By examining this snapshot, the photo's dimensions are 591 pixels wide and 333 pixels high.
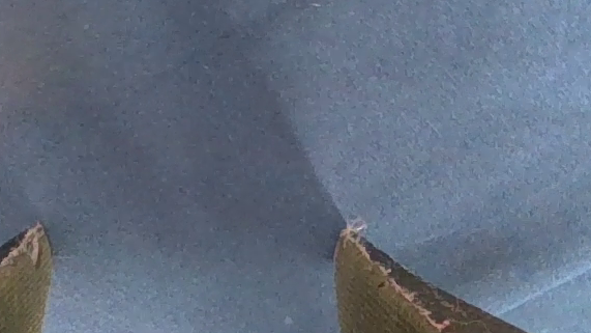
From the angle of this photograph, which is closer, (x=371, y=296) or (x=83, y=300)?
(x=371, y=296)

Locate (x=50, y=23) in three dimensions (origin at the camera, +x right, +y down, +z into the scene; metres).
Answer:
(-0.046, -0.027, 0.120)

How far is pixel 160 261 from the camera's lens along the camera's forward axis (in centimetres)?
15.1

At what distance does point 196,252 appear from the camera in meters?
0.15

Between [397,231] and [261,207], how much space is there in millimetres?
31

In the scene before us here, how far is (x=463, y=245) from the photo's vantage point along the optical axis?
0.521 ft

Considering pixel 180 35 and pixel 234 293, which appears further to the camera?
pixel 234 293

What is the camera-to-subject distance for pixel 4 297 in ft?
0.36

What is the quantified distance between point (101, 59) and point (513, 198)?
9.3cm

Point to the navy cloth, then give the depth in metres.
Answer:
(175,93), 0.131 metres

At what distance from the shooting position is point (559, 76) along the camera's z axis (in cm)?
14.0

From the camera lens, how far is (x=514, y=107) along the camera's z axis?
142mm

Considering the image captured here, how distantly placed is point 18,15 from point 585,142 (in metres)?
0.12

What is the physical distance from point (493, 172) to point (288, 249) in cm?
4.7

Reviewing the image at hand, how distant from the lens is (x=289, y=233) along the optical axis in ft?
0.50

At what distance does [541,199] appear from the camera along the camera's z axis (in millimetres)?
155

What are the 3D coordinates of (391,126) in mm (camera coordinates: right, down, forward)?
(19, -8, 141)
